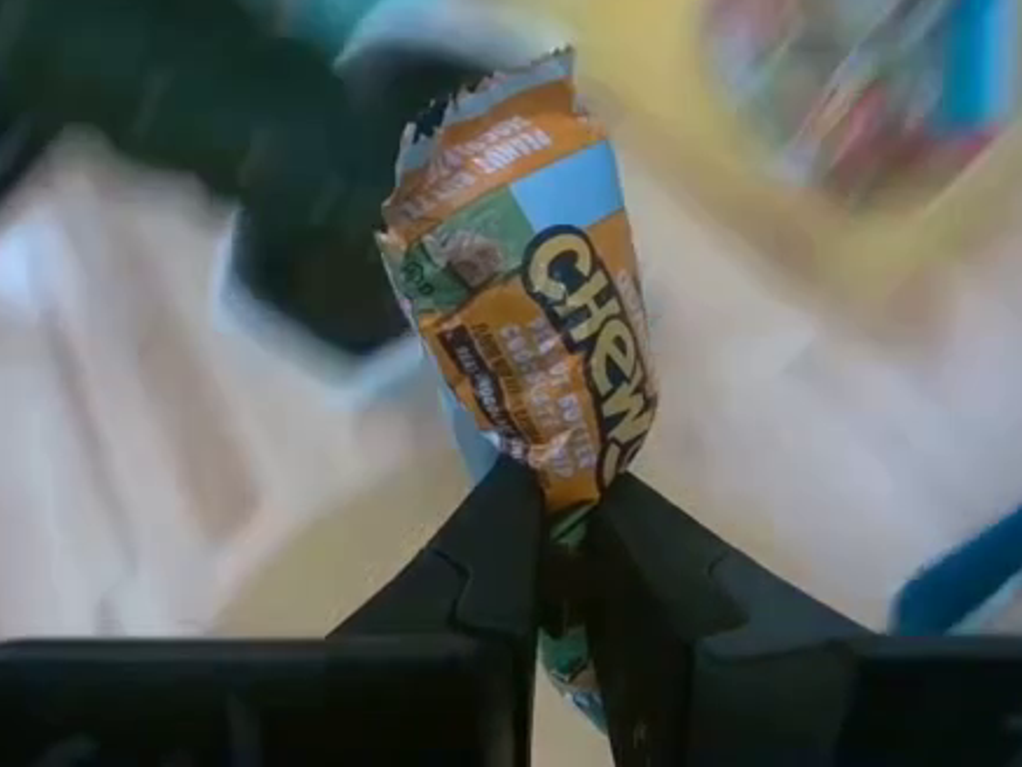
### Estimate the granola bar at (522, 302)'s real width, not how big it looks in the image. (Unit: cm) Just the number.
2.5

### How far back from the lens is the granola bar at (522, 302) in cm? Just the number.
8.3

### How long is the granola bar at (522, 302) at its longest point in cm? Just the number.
4.9

